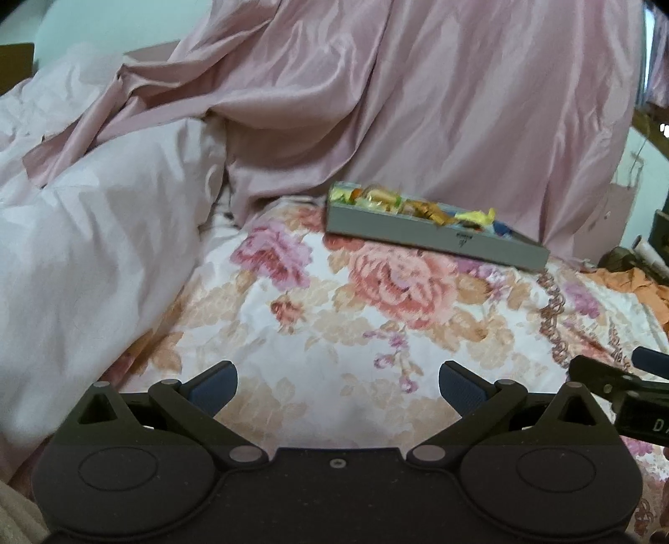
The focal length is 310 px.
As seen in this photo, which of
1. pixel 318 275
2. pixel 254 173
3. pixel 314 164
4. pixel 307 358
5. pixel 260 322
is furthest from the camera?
pixel 314 164

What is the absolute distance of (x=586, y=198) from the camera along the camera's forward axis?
2.035 ft

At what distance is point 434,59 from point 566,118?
41.8 cm

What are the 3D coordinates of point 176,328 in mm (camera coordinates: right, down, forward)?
(-172, 42, 302)

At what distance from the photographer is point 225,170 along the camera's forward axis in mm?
439

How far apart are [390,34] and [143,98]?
1.445 feet

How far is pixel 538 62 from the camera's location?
0.445m

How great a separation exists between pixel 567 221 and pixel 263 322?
81.7 centimetres

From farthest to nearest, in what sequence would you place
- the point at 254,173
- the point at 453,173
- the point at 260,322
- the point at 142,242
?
the point at 453,173 → the point at 254,173 → the point at 260,322 → the point at 142,242

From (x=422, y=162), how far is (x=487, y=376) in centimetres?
47.5

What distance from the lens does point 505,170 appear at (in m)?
0.636

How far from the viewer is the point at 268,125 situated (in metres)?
0.400

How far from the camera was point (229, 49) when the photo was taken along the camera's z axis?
387 millimetres

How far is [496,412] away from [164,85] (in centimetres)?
55.8

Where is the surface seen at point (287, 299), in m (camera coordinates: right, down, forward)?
(-0.061, 0.013, 0.377)

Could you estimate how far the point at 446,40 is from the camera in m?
0.503

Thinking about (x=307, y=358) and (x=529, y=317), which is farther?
(x=529, y=317)

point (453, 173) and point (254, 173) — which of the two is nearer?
point (254, 173)

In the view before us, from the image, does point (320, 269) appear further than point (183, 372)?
Yes

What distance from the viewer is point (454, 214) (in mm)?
625

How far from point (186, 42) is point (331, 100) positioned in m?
0.317

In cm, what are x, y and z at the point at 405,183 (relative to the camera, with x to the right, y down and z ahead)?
(14.8, -22.9, 64.3)

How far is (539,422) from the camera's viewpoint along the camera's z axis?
0.206ft
